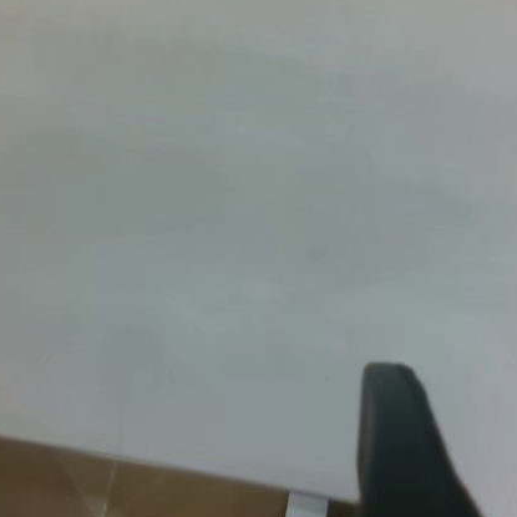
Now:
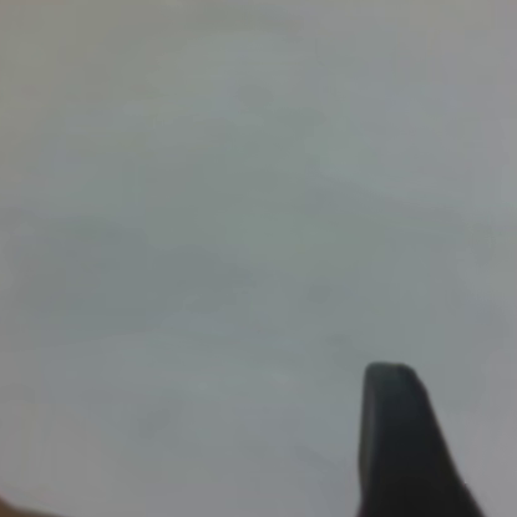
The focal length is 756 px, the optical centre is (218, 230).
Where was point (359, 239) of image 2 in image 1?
[344, 148]
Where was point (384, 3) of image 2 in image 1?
out of view
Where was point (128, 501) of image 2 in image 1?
[113, 425]
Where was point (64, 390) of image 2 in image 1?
[39, 314]
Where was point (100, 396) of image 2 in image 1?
[78, 320]
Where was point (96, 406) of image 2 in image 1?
[74, 330]
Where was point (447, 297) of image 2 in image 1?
[435, 207]
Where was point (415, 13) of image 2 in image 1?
out of view
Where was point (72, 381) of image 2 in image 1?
[48, 305]
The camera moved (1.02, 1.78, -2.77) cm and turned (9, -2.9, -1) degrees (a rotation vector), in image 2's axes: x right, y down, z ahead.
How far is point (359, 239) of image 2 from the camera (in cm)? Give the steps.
Same point in image 1: (344, 148)
Lens distortion: small
With the camera's turn undone = (344, 148) rotated by (-9, 2.9, 1) degrees = (384, 269)
Parallax in y = 269 - 239 = 30 px
Pixels from centre = 269 - 230 = 39 px
Depth = (focal length × move down - pixels from centre × move ahead) / parallax = (756 × 1.78 - 39 × (-2.77)) / 30 = (1345.68 - (-108.03)) / 30 = 1453.71 / 30 = 48.5 cm
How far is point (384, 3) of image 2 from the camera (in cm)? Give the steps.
Same point in image 1: out of view, so can't triangulate
Depth by eye ≈ 60.3 cm
